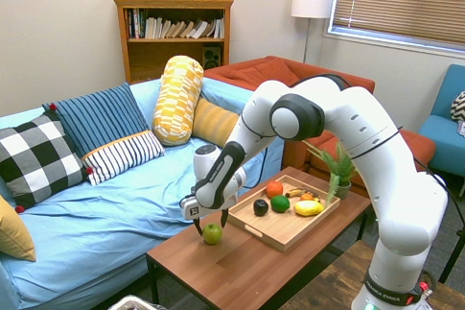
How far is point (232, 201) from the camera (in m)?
1.33
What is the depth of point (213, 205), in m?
1.11
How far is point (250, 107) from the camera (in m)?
0.95
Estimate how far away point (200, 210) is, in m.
1.30
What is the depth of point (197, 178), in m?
1.21
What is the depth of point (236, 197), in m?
1.32
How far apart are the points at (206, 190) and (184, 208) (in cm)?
19.9
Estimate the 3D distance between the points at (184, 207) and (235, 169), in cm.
31.3
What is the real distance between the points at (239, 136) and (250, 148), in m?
0.04
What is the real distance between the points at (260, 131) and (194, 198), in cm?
39.9
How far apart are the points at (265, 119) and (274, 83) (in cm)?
8.6
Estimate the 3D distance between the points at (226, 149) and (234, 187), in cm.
16.3
